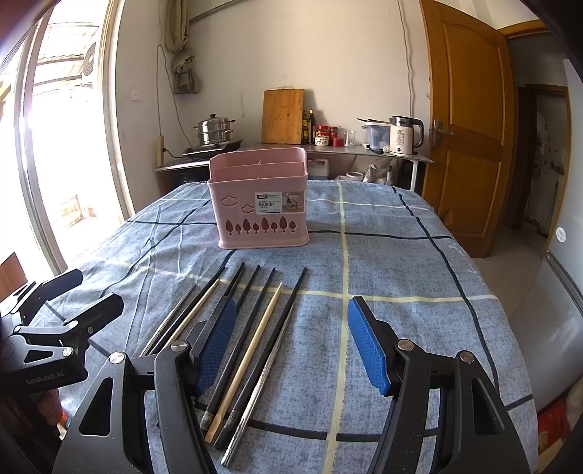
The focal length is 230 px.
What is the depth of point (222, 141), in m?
1.359
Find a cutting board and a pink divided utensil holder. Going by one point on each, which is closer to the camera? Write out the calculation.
Cutting board: at (282, 104), depth ≈ 139.7 cm
Pink divided utensil holder: at (258, 188), depth ≈ 30.1 cm
Comparison: 30.1 < 139.7
Closer: pink divided utensil holder
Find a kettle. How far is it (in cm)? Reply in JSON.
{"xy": [401, 145], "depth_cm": 105.5}
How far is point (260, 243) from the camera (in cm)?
34.7
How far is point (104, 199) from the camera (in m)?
1.207
